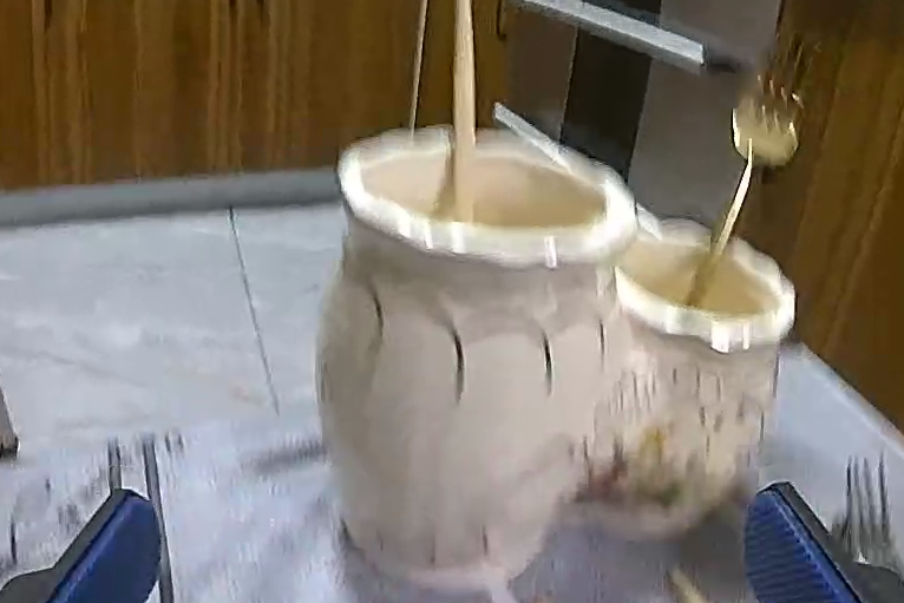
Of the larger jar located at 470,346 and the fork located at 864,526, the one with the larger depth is the fork.
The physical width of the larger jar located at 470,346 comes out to 9 cm.
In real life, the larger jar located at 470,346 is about 15 cm long.
